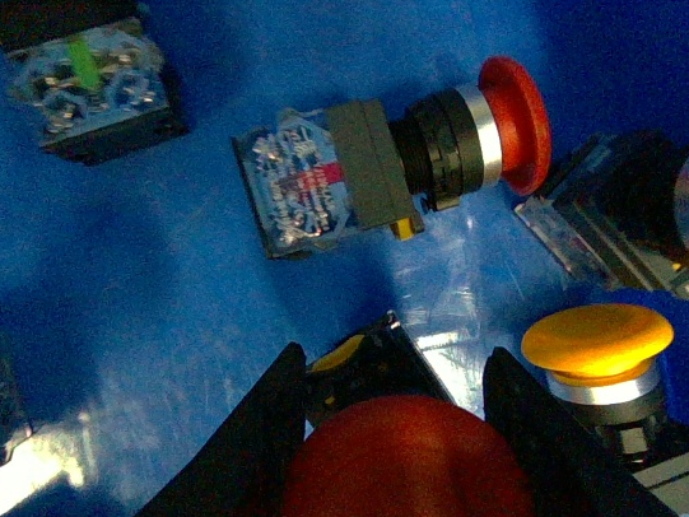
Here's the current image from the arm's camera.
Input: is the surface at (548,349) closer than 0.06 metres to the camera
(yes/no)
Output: No.
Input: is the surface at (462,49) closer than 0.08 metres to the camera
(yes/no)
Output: No.
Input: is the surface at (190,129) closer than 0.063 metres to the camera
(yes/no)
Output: No.
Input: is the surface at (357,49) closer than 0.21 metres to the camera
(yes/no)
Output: Yes.
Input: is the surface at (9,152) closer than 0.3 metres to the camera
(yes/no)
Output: Yes.
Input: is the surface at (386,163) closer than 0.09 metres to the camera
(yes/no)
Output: No.
